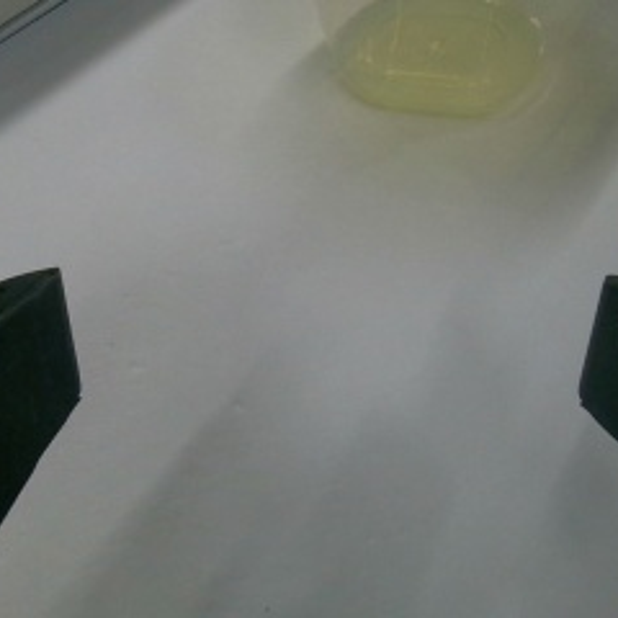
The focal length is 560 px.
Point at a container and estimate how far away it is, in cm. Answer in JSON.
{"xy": [441, 57], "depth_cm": 19.4}
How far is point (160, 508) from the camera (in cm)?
12.4
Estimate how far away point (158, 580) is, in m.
0.116
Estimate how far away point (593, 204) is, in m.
0.158
